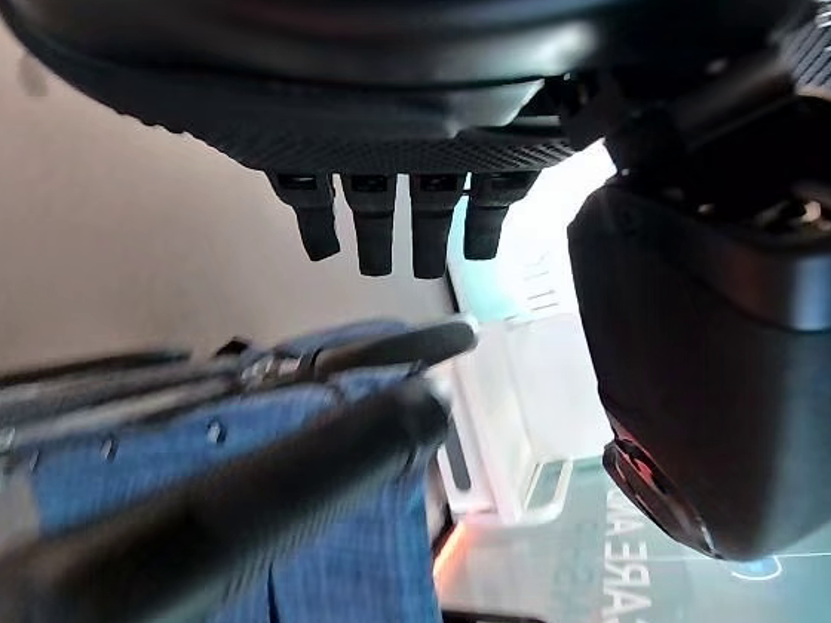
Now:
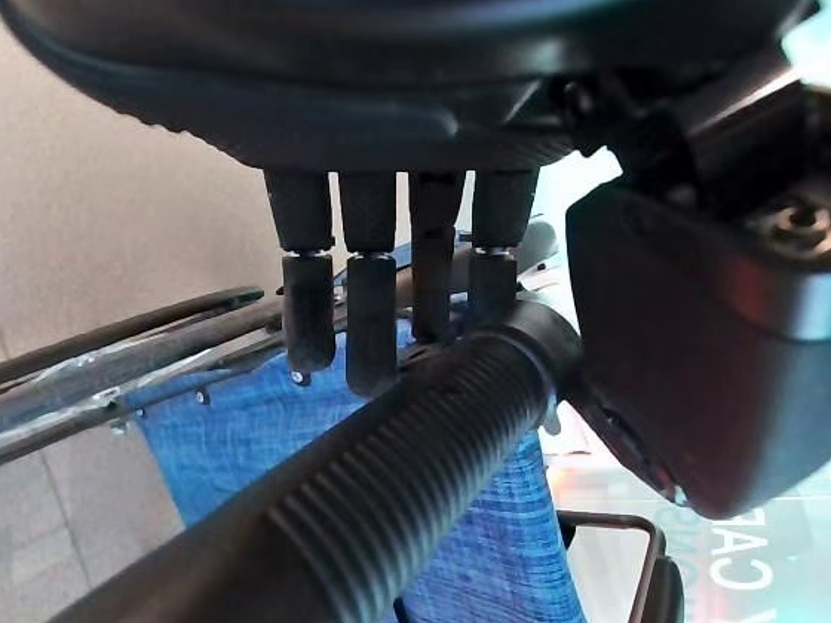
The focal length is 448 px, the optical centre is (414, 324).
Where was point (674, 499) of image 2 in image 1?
on the gripper
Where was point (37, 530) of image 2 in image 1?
out of view
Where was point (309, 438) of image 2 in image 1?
hidden
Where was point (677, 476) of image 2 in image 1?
on the gripper
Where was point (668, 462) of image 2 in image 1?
on the gripper
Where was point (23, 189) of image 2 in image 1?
out of view
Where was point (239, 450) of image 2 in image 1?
hidden
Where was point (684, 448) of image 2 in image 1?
on the gripper
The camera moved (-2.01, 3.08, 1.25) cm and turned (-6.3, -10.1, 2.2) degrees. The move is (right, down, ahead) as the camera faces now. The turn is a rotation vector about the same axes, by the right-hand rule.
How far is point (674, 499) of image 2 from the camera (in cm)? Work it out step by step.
Match in image 1: it moves with the camera, so can't triangulate
Estimated depth: about 8.4 cm
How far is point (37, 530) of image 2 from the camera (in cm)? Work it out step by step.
Match in image 1: out of view, so can't triangulate
Estimated depth: about 58.1 cm
